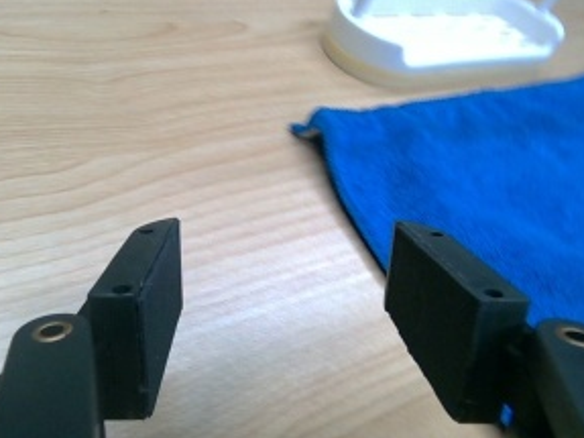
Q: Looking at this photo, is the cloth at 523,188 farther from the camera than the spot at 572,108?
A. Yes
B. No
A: B
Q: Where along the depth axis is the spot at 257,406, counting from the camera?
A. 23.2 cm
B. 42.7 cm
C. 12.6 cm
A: C
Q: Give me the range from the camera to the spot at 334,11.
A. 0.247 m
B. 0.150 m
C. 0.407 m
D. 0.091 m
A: A
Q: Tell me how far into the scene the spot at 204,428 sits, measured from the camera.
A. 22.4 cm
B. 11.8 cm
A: B
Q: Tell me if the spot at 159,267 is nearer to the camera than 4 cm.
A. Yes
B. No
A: B
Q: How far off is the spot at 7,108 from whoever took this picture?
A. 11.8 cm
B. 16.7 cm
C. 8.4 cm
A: B
